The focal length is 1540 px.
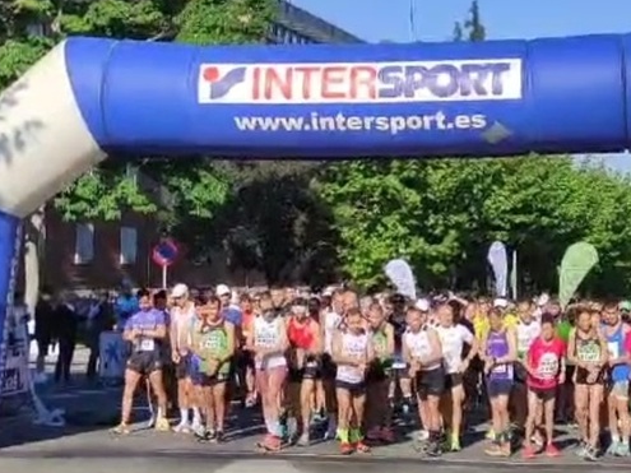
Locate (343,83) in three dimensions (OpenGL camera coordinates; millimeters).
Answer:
(262, 1419, -14391)

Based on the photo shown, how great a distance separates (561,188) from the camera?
180 feet

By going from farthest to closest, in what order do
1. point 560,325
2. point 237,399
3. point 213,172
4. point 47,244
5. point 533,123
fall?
point 47,244, point 213,172, point 237,399, point 560,325, point 533,123

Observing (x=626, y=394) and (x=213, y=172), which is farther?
(x=213, y=172)

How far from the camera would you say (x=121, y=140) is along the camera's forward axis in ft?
48.3

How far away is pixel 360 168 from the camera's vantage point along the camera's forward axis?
46.7 meters

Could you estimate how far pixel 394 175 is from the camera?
4550cm

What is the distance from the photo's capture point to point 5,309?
1480cm

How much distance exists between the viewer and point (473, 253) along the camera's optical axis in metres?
48.2

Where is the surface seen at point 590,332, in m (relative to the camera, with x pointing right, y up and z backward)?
(2.77, -0.96, -15.36)

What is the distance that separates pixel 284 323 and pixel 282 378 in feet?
1.83

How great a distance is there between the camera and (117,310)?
2640cm

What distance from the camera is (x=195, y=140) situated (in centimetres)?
1468

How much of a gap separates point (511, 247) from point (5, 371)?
34751 mm

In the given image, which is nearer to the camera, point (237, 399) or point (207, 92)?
point (207, 92)

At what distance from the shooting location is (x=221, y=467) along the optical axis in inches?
552

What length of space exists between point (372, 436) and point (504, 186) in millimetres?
32022

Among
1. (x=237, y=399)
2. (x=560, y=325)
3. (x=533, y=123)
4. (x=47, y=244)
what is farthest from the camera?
(x=47, y=244)

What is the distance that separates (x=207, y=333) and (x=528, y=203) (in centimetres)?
3407

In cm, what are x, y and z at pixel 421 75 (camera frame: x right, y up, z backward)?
(98, 149, -1428)

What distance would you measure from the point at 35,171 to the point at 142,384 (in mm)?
6077

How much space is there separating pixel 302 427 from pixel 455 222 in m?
30.1

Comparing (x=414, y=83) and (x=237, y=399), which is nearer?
(x=414, y=83)
